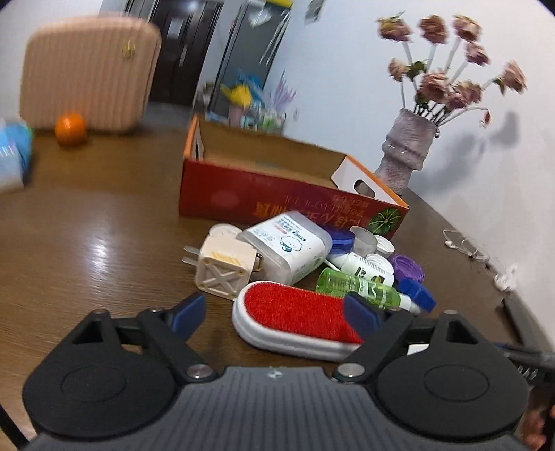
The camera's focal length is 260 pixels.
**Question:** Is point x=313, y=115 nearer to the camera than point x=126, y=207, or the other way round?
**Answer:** Point x=126, y=207

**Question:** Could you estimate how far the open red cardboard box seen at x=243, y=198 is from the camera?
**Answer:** 290 millimeters

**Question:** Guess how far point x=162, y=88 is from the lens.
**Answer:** 3734 millimeters

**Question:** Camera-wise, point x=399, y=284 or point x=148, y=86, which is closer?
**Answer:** Point x=399, y=284

